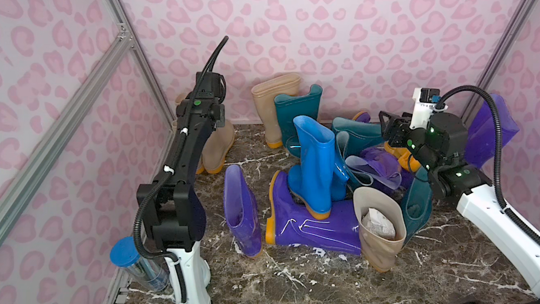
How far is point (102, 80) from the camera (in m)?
0.809
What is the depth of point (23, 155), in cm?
63.0
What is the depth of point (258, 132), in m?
1.212
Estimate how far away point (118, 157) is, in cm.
94.1
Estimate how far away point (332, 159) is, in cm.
76.4
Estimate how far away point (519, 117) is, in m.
0.968
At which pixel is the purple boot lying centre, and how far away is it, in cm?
(289, 223), 87.7 cm
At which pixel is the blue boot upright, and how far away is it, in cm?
(318, 180), 81.0 cm
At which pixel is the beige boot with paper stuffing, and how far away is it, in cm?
(381, 213), 74.8 cm
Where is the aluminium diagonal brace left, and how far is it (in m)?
(4, 210), 0.548 m
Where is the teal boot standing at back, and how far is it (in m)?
(288, 107), 0.942 m
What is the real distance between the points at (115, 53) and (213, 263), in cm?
66.1
